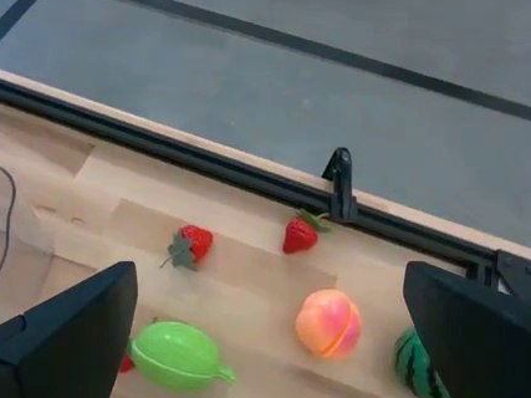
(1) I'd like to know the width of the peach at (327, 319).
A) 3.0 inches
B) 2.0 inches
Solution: B
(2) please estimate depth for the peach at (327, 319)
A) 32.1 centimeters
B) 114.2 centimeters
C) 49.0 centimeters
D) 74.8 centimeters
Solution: A
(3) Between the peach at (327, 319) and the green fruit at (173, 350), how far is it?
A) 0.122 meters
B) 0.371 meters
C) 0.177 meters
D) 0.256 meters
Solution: A
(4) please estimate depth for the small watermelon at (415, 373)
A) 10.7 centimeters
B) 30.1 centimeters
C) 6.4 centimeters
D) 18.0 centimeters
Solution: B
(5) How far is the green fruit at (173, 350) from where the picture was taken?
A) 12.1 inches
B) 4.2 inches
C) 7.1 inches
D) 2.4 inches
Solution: A
